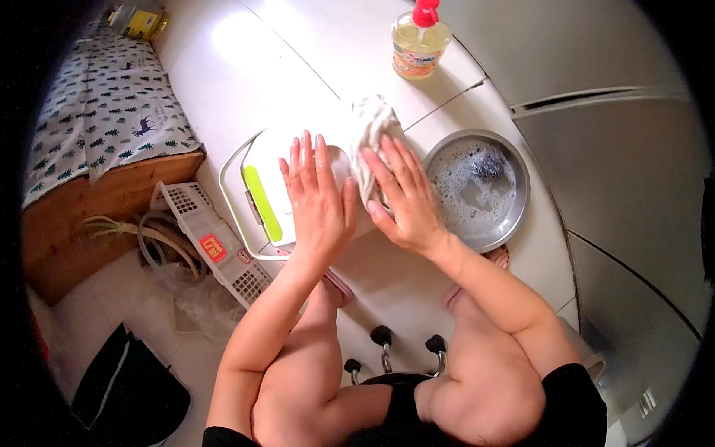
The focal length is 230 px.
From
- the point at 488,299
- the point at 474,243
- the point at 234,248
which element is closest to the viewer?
the point at 488,299

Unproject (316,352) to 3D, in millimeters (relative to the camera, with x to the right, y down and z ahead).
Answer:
(-81, 187, 306)

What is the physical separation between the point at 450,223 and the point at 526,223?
0.218m

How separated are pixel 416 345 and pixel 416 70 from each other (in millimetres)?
775

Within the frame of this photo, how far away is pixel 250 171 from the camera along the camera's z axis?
1.115ft

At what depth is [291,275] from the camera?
0.920 ft

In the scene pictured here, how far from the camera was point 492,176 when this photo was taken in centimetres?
44.3

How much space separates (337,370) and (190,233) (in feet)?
1.489

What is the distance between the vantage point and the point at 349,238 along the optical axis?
0.974 feet

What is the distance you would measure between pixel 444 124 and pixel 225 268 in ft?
2.055

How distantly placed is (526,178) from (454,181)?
0.573 feet

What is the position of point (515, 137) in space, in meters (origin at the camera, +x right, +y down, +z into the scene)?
(0.350, -0.220, 0.433)

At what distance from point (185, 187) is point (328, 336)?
547mm

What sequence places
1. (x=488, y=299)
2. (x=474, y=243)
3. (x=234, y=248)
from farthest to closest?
1. (x=234, y=248)
2. (x=474, y=243)
3. (x=488, y=299)

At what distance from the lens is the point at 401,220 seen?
0.297 metres

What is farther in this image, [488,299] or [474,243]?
[474,243]

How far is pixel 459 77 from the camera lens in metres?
0.416

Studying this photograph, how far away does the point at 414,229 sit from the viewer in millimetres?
299

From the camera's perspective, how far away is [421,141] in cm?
47.3

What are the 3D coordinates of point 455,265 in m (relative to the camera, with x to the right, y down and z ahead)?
(0.121, 0.051, 0.304)

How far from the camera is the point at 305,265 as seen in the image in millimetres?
280
